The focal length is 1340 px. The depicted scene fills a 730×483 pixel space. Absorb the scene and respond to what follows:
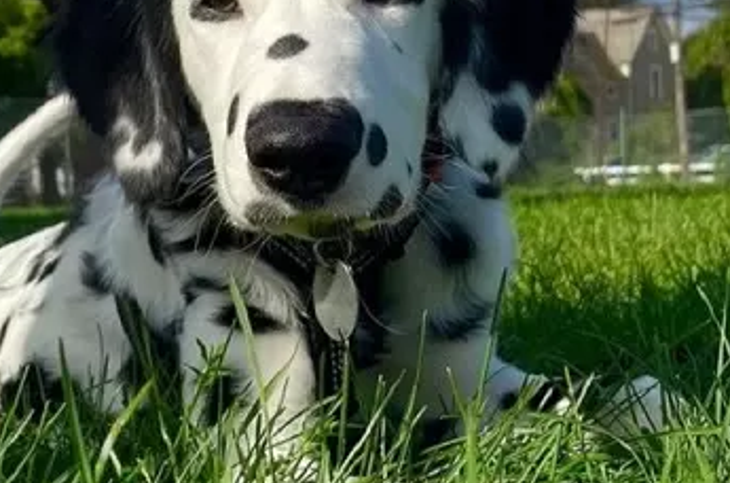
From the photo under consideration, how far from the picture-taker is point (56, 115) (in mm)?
3807

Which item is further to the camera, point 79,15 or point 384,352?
point 79,15

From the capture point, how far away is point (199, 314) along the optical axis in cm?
262

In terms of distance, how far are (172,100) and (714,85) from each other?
210 feet

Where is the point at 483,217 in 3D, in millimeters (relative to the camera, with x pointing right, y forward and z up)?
(250, 2835, 51)

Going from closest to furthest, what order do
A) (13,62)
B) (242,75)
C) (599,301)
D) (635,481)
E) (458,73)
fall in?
(635,481)
(242,75)
(458,73)
(599,301)
(13,62)

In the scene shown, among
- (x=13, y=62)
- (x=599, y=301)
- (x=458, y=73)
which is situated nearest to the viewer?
(x=458, y=73)

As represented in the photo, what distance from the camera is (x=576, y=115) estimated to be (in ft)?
154

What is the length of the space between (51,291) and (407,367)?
1.13 m

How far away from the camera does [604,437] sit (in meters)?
2.03

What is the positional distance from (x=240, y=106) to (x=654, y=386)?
890 millimetres

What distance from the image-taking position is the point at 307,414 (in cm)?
228

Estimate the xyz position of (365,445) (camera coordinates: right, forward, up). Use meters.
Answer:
(0.00, 1.90, -0.29)

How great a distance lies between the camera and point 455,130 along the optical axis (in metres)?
2.74

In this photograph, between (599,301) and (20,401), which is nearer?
(20,401)

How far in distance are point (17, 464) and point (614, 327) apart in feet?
5.82

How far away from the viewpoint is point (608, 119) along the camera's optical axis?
37322 millimetres

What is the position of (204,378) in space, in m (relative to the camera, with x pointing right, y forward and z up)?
(-0.23, 1.92, -0.20)

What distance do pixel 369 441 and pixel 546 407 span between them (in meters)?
0.78

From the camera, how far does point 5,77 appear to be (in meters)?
35.0

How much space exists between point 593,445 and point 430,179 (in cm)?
81

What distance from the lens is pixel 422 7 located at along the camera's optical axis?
267cm

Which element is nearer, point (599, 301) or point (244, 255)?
point (244, 255)
